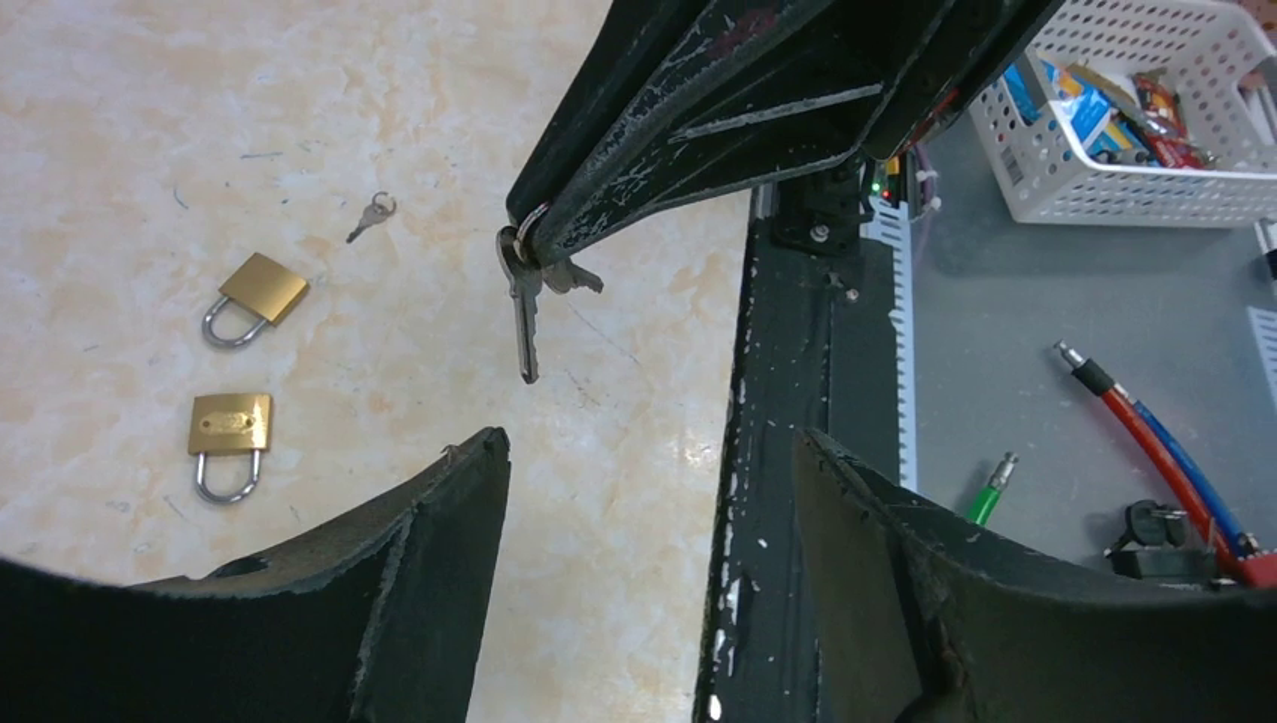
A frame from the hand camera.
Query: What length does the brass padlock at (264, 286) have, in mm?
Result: 58mm
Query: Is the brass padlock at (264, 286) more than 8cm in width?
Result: No
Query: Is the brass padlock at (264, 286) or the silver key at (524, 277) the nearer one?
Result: The silver key
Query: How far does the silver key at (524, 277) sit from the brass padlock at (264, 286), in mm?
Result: 310mm
